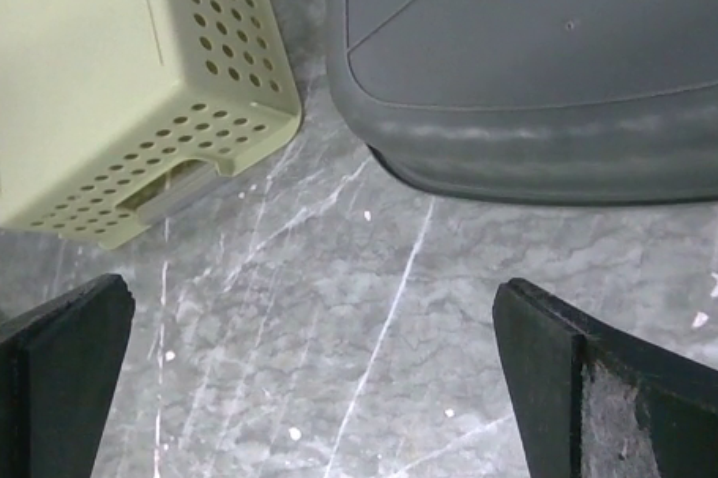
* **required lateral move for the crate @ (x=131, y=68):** Left.
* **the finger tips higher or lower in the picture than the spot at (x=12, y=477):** Higher.
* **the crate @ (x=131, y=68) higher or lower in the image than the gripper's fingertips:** Higher.
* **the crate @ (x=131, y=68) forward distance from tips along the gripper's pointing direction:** 18.3cm.
